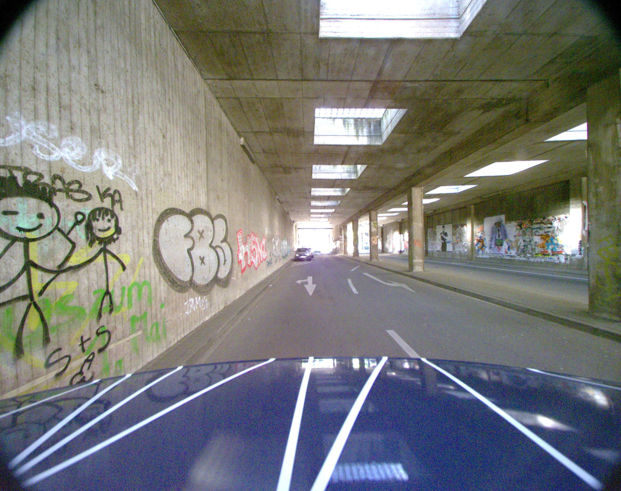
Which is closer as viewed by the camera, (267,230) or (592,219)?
(592,219)

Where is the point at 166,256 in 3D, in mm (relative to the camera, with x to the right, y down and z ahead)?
(-2163, 126, 3253)

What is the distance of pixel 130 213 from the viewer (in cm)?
263

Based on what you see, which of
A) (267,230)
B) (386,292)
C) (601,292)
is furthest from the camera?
(267,230)

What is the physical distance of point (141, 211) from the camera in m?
2.78

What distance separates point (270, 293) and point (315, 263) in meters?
12.6

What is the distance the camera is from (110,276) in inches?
92.4

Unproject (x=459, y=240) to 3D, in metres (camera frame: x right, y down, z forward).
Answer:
(13.27, -0.69, 19.57)

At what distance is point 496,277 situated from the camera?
980 cm

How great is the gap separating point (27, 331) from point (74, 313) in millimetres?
326

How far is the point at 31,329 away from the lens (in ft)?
5.45

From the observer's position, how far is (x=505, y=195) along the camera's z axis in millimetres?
14547

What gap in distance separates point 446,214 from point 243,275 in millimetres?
21370

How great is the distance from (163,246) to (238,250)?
3263 millimetres

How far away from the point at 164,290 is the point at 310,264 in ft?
51.9

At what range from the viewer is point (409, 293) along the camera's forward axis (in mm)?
7134

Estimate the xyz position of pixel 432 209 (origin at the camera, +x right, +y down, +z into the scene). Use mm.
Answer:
(12027, -3828, 21796)

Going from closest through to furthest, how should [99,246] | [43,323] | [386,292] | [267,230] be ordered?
[43,323] → [99,246] → [386,292] → [267,230]

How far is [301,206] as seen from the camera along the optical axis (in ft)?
61.0

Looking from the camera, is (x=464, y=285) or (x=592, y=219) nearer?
(x=592, y=219)

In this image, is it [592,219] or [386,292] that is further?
[386,292]

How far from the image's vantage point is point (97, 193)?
223 centimetres

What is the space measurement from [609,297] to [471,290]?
10.3 feet
